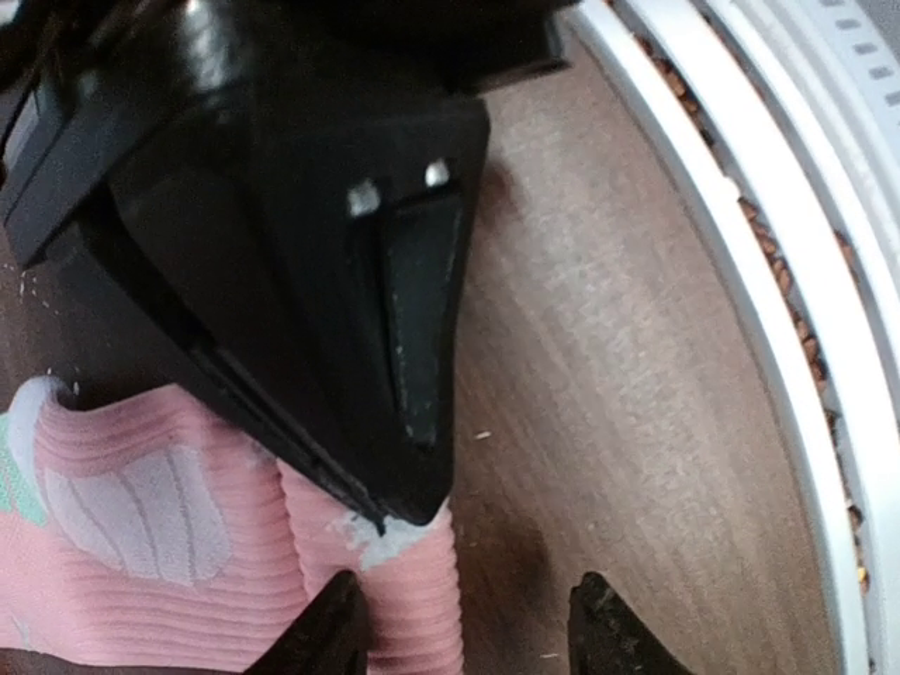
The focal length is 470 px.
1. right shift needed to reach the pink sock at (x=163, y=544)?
No.
